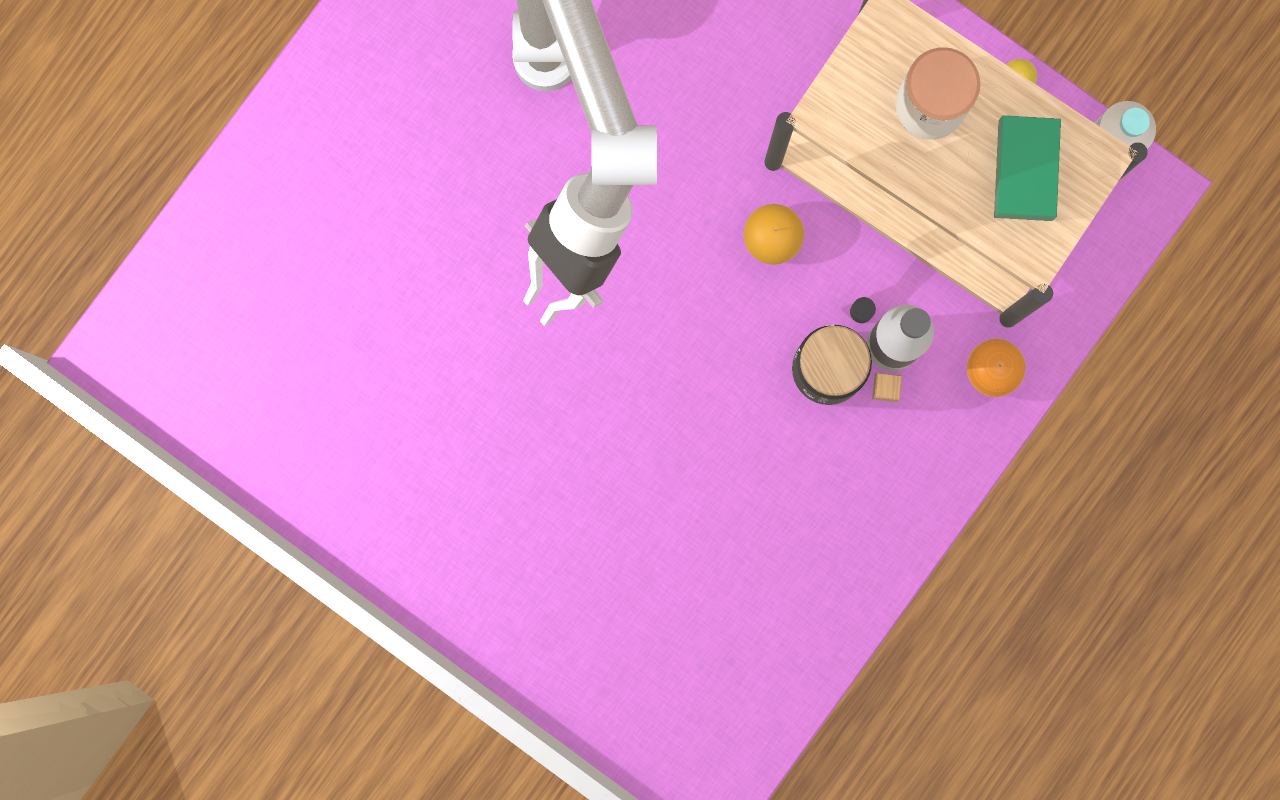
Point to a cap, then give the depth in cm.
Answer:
[862, 310], 263.5 cm

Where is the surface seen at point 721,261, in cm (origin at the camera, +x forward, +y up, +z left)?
(266.9, 15.8, -9.3)

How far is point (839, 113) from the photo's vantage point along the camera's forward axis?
8.023ft

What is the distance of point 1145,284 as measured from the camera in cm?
328.0

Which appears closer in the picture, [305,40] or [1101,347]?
[305,40]

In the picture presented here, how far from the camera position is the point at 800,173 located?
2660mm

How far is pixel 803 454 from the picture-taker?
104.41 inches

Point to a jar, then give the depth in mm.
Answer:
(831, 364), 2556 mm

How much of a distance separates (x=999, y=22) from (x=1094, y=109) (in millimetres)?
658

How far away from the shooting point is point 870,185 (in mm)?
2659

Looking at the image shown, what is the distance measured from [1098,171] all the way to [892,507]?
0.46 metres

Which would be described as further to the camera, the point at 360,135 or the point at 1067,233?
the point at 360,135

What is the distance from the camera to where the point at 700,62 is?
2688 millimetres

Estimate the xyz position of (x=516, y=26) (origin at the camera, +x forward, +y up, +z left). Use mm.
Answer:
(2544, 406, 134)

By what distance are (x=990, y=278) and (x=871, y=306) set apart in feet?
0.46

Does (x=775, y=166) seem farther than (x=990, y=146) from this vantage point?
Yes

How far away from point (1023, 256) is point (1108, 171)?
0.13 m

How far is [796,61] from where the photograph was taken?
268.8cm

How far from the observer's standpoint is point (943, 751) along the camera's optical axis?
3.23m
